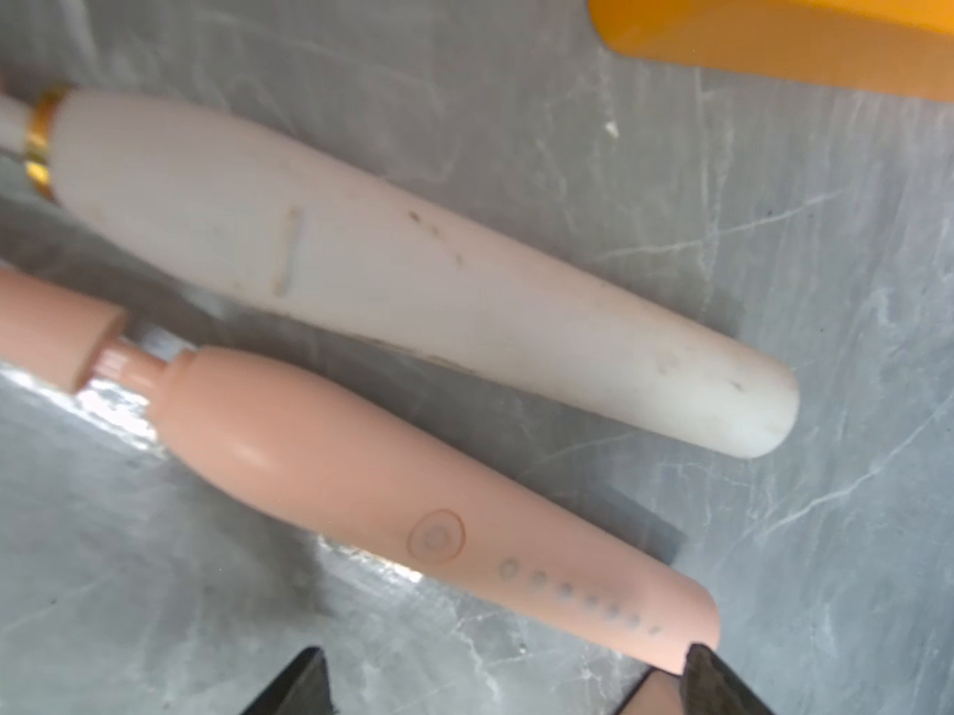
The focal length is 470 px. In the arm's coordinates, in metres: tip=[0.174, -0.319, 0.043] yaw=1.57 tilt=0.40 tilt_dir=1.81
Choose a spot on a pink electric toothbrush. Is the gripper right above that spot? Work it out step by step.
Pink electric toothbrush: pixel (271, 430)
Where the gripper would land: (467, 578)
Gap right in the image: about -0.035 m
Gap up in the image: about 0.053 m
Image right, in the arm's axes = (cos(yaw), sin(yaw)) = (cos(1.57), sin(1.57)) = (0.001, 1.000)
Image up, in the arm's axes = (-sin(yaw), cos(yaw)) = (-1.000, 0.001)
Move = gap right * image right + gap up * image up = -0.035 * (0.001, 1.000) + 0.053 * (-1.000, 0.001) = (-0.053, -0.035) m
New position = tip + move = (0.174, -0.319) + (-0.053, -0.035) = (0.121, -0.354) m
Distance to move = sqrt((-0.053)^2 + (-0.035)^2) = 0.064 m
Lined up (within 0.02 m)? 0.064 >= 0.02, so no
